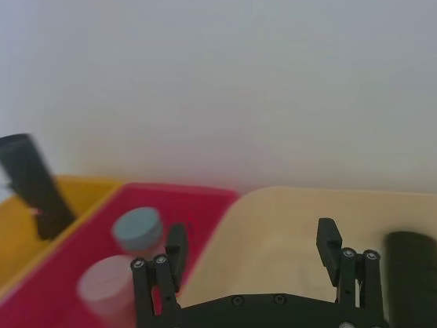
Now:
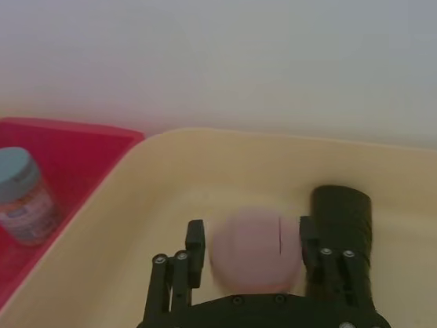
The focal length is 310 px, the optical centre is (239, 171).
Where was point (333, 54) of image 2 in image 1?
[394, 123]
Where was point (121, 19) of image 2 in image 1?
[221, 107]
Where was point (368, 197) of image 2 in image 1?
[436, 241]
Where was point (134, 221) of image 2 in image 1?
[234, 265]
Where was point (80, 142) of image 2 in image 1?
[186, 201]
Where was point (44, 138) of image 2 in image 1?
[158, 198]
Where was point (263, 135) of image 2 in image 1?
[338, 191]
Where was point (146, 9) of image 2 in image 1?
[241, 99]
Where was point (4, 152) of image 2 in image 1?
[140, 211]
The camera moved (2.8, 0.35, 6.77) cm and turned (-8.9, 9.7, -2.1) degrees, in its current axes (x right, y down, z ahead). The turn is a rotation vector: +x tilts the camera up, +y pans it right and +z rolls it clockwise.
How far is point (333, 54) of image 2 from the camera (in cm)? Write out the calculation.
Same point in image 1: (394, 123)
Lens distortion: small
Without the rotation = (394, 123) rotated by (8.9, -9.7, 2.1) degrees = (339, 82)
Disparity in y = 82 − 54 = 28 px
Pixels from centre = 82 − 171 = -89 px
Depth = (focal length × move down − pixels from centre × move ahead) / disparity = (310 × 0.35 − (-89) × 6.77) / 28 = (108.5 − (-602.53)) / 28 = 711.03 / 28 = 25.4 cm
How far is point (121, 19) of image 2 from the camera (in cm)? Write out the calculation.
Same point in image 1: (221, 107)
Lens distortion: small
Without the rotation = (221, 107) rotated by (8.9, -9.7, 2.1) degrees = (169, 51)
Disparity in x = 169 − 121 = 48 px
Pixels from centre = 169 − 239 = -70 px
Depth = (focal length × move right − pixels from centre × move ahead) / disparity = (310 × 2.8 − (-70) × 6.77) / 48 = (868 − (-473.9)) / 48 = 1341.9 / 48 = 28.0 cm
